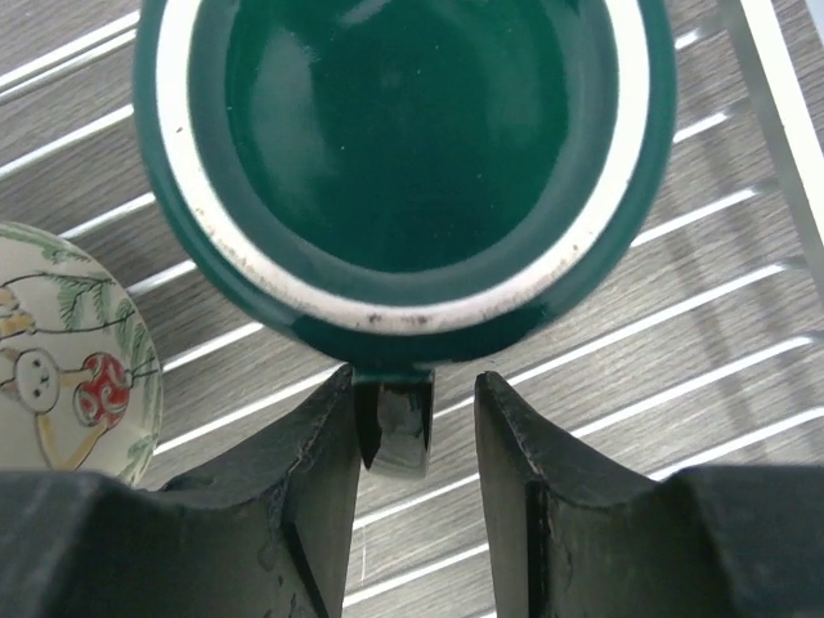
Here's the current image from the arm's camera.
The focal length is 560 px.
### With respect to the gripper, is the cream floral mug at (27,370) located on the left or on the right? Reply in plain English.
Left for the cream floral mug at (27,370).

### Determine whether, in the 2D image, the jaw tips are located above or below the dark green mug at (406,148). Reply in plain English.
In the 2D image, the jaw tips are below the dark green mug at (406,148).

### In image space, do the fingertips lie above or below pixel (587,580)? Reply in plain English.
In the shot, the fingertips are above pixel (587,580).

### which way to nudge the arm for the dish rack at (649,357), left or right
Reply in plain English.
Right.

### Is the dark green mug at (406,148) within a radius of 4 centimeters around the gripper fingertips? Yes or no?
No.

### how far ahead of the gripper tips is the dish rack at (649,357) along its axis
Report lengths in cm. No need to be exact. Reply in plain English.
4 centimeters or so.

